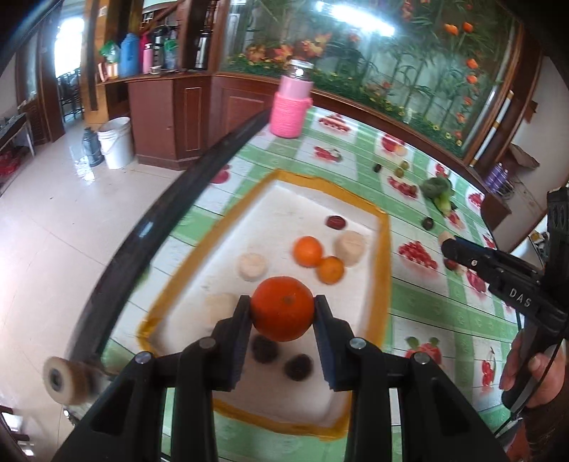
Question: In a depth image where larger numbers mean farther from the camera, which would have the larger value, the orange at pixel (x=281, y=302) or the pink knitted bottle at pixel (x=293, y=100)?
Options: the pink knitted bottle | the orange
Answer: the pink knitted bottle

Question: A gripper starting at the camera moves straight at a fixed speed. Which of the orange at pixel (x=281, y=302) or the pink knitted bottle at pixel (x=293, y=100) takes less time to reach?
Options: the orange | the pink knitted bottle
Answer: the orange

